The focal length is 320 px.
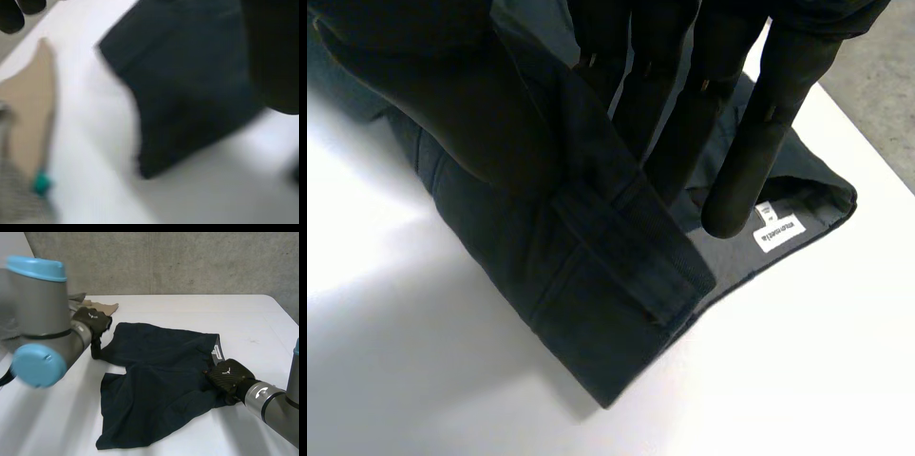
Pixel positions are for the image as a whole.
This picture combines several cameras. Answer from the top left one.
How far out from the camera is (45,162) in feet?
1.19

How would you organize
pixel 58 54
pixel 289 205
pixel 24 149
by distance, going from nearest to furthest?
pixel 289 205 → pixel 24 149 → pixel 58 54

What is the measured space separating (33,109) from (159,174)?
7.67 inches

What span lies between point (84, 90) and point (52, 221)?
6.34 inches

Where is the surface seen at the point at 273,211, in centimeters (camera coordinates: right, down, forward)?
(8.8, 7.0, 24.4)

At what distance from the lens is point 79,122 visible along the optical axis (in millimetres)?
375

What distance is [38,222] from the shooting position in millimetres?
287

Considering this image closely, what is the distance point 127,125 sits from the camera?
0.34 meters

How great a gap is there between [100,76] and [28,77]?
12.8cm

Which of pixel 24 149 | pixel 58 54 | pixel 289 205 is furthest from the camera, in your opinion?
pixel 58 54

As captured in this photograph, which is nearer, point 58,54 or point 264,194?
point 264,194

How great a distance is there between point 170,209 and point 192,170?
38mm

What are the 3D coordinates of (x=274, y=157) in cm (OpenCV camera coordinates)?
(9.6, 3.4, 26.3)

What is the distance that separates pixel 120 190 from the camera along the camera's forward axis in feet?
1.01

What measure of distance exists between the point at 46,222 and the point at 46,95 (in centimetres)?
19.0

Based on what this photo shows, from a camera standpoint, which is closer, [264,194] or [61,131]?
[264,194]

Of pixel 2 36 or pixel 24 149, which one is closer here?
pixel 24 149

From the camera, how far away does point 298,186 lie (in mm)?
246

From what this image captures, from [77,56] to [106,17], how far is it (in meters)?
0.08

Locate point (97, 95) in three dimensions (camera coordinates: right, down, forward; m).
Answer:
(-0.065, -0.020, 0.388)

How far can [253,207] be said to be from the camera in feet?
0.82

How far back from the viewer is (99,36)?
465 millimetres

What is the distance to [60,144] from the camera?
1.207 feet
